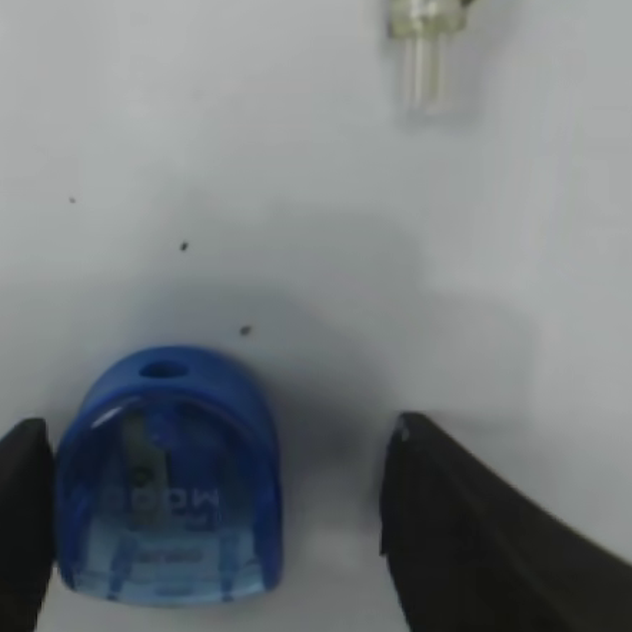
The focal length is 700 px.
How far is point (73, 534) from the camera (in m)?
0.11
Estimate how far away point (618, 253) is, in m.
0.11
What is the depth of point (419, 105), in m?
0.11
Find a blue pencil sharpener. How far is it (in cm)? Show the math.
Pixel: (168, 462)
Edges: (169, 348), (169, 605)
Size in pixels = 605 - 348 = 257 px
Real size ≈ 4.2 cm
Distance = focal length · real size / size in pixels = 700 · 4.2 / 257 = 11.4 cm
